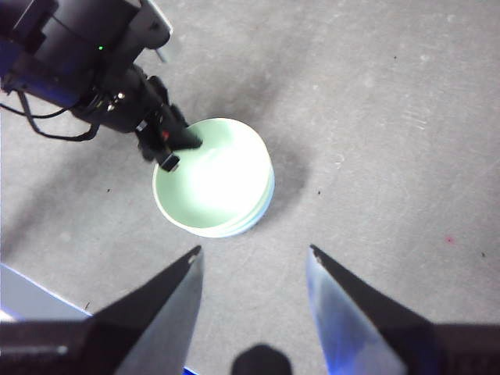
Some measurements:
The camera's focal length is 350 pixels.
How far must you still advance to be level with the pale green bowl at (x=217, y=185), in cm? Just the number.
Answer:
29.8
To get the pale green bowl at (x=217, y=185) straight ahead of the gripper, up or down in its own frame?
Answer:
down
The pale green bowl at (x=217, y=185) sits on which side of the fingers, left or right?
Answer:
left
